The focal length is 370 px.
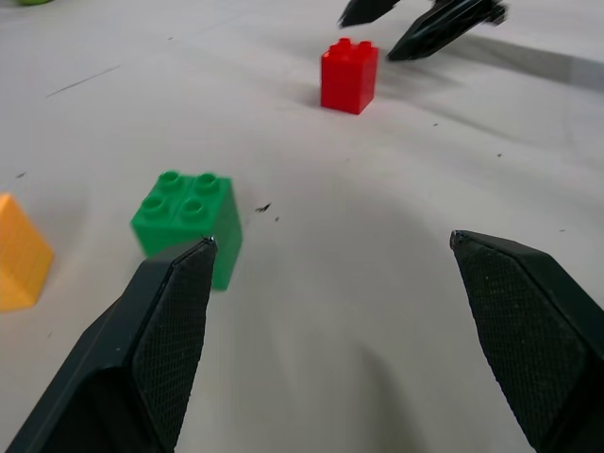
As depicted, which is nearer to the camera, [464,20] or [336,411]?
[336,411]

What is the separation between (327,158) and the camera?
0.224 m

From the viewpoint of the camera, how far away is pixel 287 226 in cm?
18.5

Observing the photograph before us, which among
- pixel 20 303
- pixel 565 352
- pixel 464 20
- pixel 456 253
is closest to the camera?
pixel 565 352

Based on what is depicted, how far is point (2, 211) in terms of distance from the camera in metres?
0.141

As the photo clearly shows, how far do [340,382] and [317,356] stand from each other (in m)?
0.012

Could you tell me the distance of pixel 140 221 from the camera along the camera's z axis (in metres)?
0.140

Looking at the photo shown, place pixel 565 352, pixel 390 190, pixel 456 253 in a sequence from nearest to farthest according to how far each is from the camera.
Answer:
pixel 565 352, pixel 456 253, pixel 390 190

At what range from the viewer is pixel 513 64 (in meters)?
0.306

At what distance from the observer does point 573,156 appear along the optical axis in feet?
0.727

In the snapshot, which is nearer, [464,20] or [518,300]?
[518,300]

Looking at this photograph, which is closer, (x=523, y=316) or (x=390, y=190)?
(x=523, y=316)

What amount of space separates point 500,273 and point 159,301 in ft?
0.226

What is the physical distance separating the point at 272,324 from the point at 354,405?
0.043 meters

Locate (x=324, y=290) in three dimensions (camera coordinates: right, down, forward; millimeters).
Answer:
(9, 26, 157)

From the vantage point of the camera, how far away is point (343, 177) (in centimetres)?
20.9

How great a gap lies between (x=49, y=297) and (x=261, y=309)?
92mm

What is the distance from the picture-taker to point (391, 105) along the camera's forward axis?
0.267 meters

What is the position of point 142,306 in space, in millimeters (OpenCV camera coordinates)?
(-28, 14, 64)

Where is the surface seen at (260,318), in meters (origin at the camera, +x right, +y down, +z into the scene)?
(-0.017, 0.036, 0.148)

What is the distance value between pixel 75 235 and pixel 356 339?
0.475 ft

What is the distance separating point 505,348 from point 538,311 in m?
0.014

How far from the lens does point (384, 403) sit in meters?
0.122
